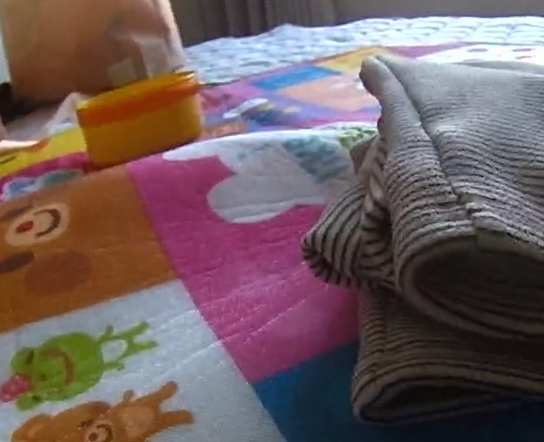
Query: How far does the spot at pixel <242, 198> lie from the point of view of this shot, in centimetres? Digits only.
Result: 32.1
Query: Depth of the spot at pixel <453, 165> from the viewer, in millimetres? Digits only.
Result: 156
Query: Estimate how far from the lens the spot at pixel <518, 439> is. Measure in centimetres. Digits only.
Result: 14.1
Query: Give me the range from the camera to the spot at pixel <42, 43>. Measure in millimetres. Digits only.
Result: 1028
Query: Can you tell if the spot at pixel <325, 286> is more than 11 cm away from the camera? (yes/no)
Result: Yes.
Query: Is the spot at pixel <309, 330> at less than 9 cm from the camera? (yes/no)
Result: No.
